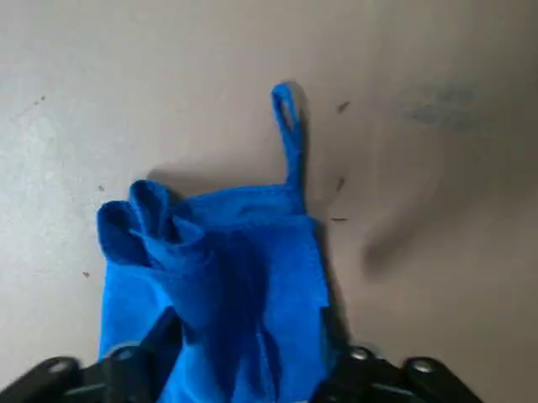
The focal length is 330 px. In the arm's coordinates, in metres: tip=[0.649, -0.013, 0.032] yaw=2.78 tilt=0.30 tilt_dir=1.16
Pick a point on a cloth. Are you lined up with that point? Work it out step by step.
Cloth: at (218, 269)
Where the gripper would land: (254, 291)
Offset right in the image ≈ -0.016 m
Offset up in the image ≈ 0.020 m
Image right, in the arm's axes = (cos(yaw), sin(yaw)) = (cos(2.78), sin(2.78)) = (-0.935, 0.354)
Image up, in the arm's axes = (-sin(yaw), cos(yaw)) = (-0.354, -0.935)
Move = offset right * image right + offset up * image up = -0.016 * (-0.935, 0.354) + 0.020 * (-0.354, -0.935) = (0.008, -0.024) m
New position = tip + move = (0.649, -0.013) + (0.008, -0.024) = (0.657, -0.037) m
Length of the move = sqrt(0.008^2 + (-0.024)^2) = 0.025 m
Lined up (within 0.02 m)? 0.025 >= 0.02, so no
